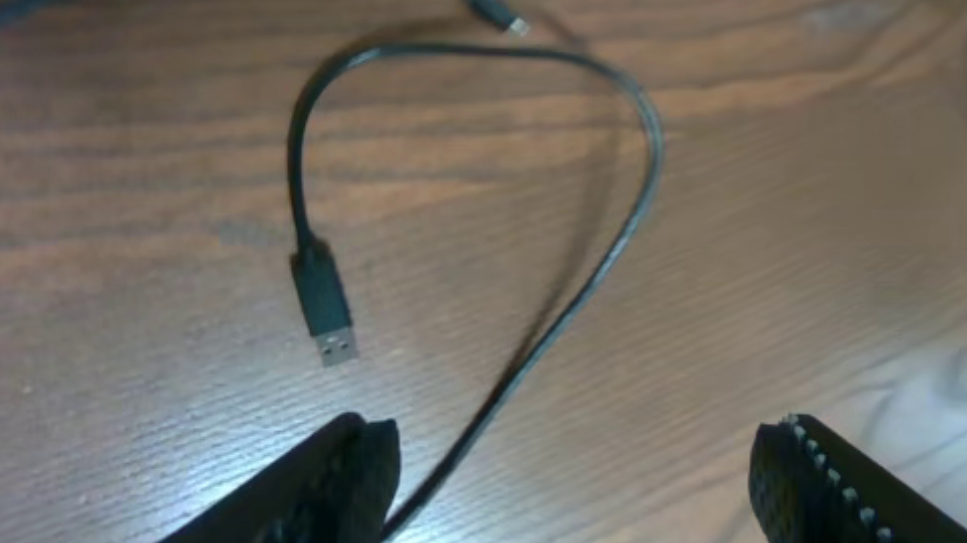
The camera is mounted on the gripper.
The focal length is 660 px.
<question>Does the end effector need a leftward or rightward shift to align with the black USB plug at (316, 274)?</question>
<answer>left</answer>
